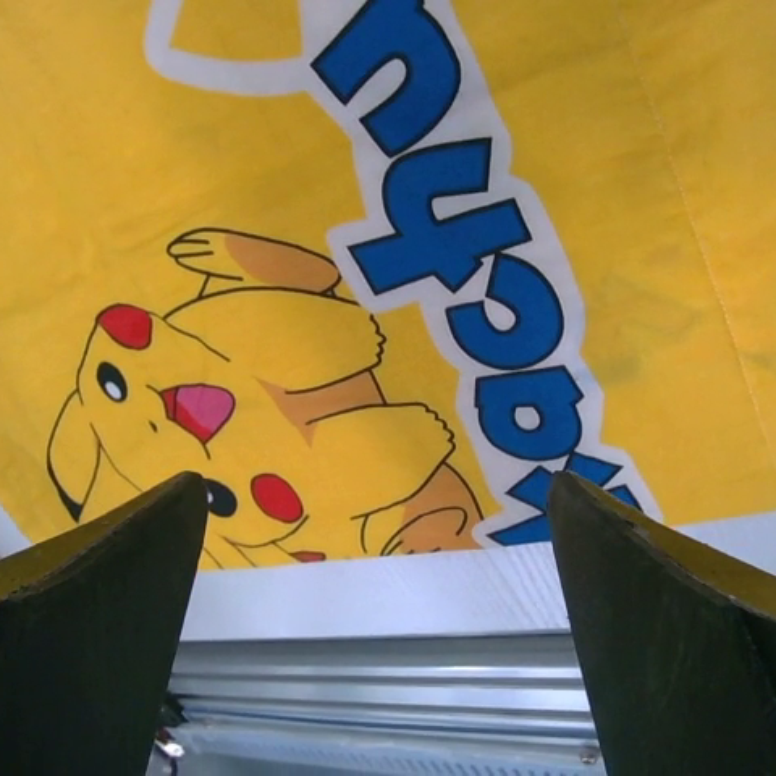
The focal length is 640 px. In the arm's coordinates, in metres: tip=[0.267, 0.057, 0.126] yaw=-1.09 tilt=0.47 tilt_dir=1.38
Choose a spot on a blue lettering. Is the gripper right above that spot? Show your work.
Blue lettering: pixel (429, 246)
Where the gripper would land: (489, 295)
Error right in the image: about -0.023 m
Error up in the image: about 0.016 m
Image right, in the arm's axes = (cos(yaw), sin(yaw)) = (cos(-1.09), sin(-1.09)) = (0.462, -0.887)
Image up, in the arm's axes = (-sin(yaw), cos(yaw)) = (0.887, 0.462)
Move = error right * image right + error up * image up = -0.023 * (0.462, -0.887) + 0.016 * (0.887, 0.462) = (0.004, 0.028) m
New position = tip + move = (0.267, 0.057) + (0.004, 0.028) = (0.271, 0.085) m
Distance to move = sqrt(0.004^2 + 0.028^2) = 0.028 m
Lined up (within 0.02 m)? 0.028 >= 0.02, so no
